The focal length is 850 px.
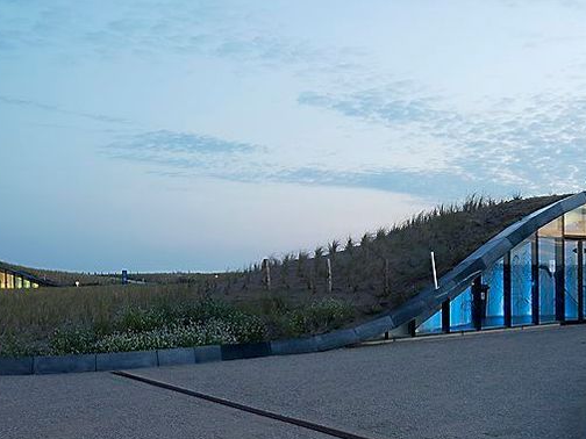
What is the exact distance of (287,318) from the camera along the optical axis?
19632 millimetres

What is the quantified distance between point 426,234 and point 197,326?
11.4 meters

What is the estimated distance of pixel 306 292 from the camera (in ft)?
81.6

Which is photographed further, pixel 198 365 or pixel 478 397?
pixel 198 365

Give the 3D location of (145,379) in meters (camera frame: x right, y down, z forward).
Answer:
(-2.18, 2.40, 13.36)

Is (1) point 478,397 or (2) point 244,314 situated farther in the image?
(2) point 244,314

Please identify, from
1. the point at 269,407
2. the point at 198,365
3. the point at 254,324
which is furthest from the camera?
the point at 254,324

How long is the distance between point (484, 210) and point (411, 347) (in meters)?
13.7

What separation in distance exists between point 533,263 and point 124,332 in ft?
33.4

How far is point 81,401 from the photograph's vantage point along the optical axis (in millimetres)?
11503

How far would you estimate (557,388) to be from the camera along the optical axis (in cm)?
1118

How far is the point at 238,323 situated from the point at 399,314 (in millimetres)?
3581

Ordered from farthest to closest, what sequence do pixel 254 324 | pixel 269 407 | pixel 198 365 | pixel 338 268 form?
pixel 338 268, pixel 254 324, pixel 198 365, pixel 269 407

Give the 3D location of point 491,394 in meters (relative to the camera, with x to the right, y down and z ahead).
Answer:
(2.57, 2.28, 10.90)

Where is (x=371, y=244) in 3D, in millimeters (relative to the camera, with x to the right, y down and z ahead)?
(2722, 875, 29339)

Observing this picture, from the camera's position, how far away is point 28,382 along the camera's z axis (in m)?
13.7

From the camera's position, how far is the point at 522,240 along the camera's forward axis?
2124 cm

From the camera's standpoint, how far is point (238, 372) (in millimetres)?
14061

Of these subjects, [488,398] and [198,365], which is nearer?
[488,398]

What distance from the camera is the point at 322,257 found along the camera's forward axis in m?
30.2

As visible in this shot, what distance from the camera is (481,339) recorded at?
18.8m

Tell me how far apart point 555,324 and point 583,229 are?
8.90 ft

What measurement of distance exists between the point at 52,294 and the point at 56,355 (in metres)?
19.8
